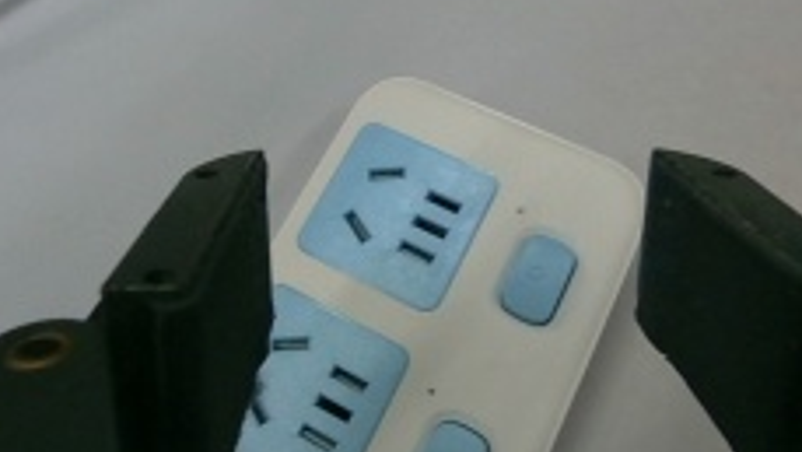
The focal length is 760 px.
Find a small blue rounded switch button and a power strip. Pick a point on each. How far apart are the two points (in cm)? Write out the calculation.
Small blue rounded switch button: at (541, 268), depth ≈ 15.9 cm
Power strip: at (453, 247), depth ≈ 16.3 cm
Offset in the image plane ≈ 1.8 cm
Depth offset = 16.3 - 15.9 = 0.4 cm
Total distance = √(offset in the image plane² + depth offset²) = √(1.8² + 0.4²) = 1.8 cm
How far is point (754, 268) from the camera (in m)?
0.079
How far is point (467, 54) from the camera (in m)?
0.215
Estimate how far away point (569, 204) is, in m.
0.165
